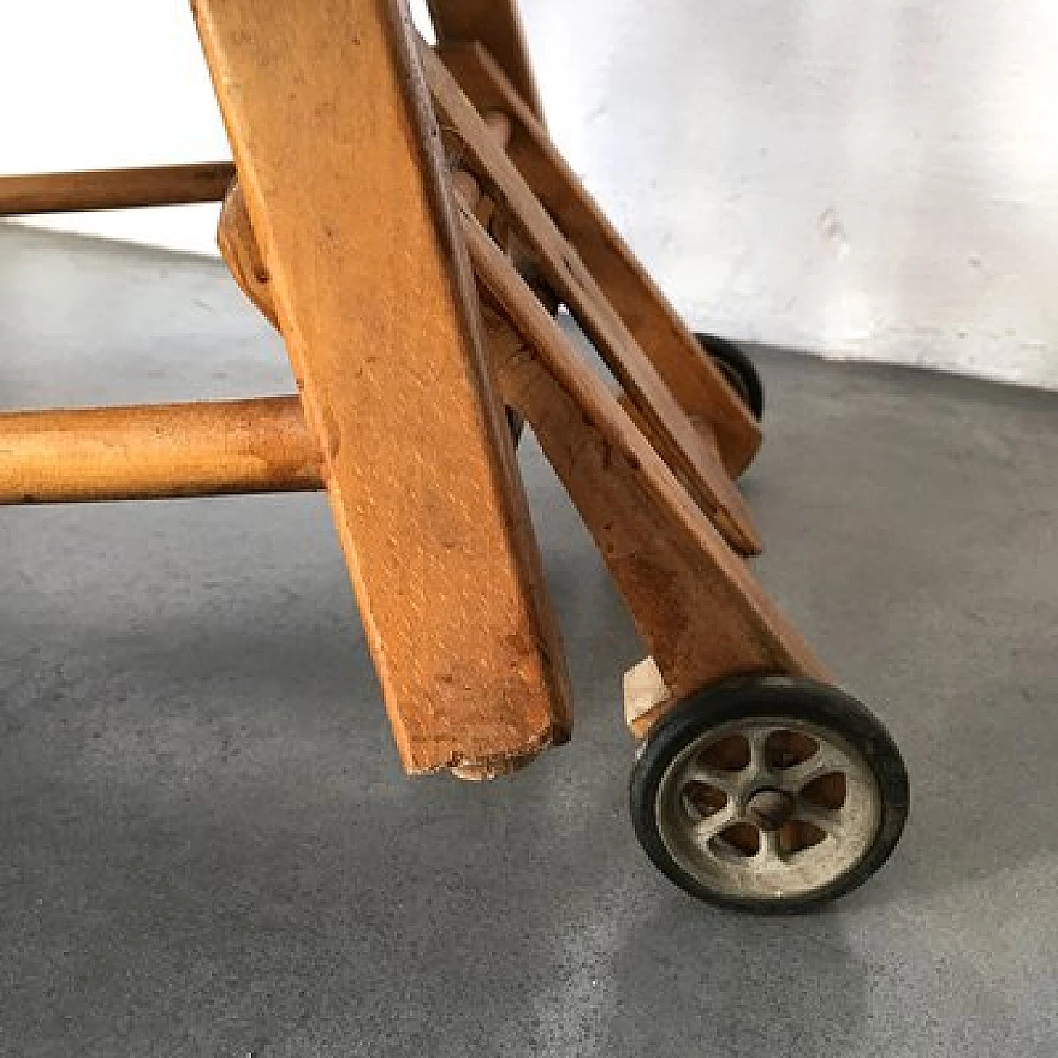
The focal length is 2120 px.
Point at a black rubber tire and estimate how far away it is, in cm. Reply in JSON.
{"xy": [771, 706], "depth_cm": 44.3}
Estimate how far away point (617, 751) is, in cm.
52.6
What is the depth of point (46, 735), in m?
0.530
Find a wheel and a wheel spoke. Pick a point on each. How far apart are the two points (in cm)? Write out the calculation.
Wheel: at (768, 794), depth ≈ 46.2 cm
Wheel spoke: at (816, 766), depth ≈ 45.3 cm
Difference across the image ≈ 1.2 cm
Depth difference = 46.2 − 45.3 = 0.9 cm
Total distance = √(difference across the image² + depth difference²) = √(1.2² + 0.9²) = 1.5 cm
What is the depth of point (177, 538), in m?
0.641
